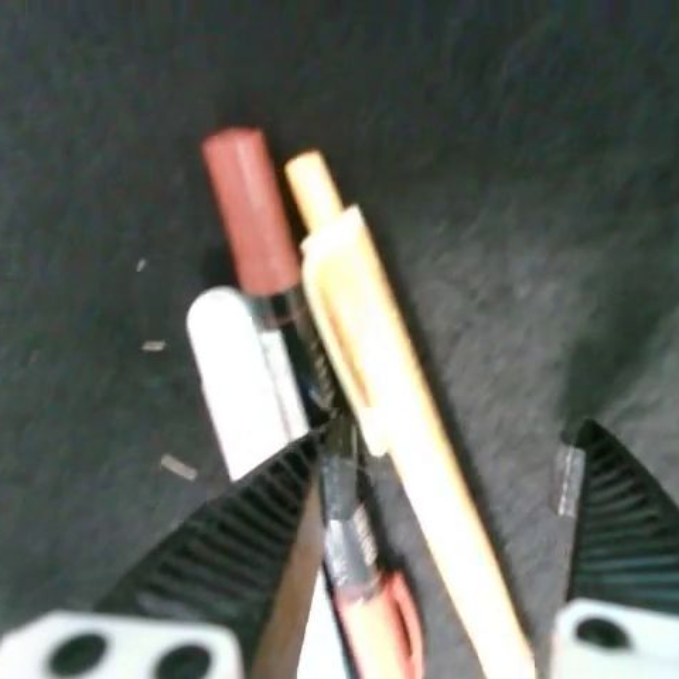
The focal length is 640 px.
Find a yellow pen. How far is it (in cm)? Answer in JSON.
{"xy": [388, 396], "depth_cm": 13.1}
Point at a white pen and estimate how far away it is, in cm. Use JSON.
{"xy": [235, 361], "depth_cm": 12.6}
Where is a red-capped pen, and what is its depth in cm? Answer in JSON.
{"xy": [249, 212], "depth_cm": 11.5}
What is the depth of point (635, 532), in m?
0.096
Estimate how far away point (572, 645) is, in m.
0.075
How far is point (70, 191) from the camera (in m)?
0.121
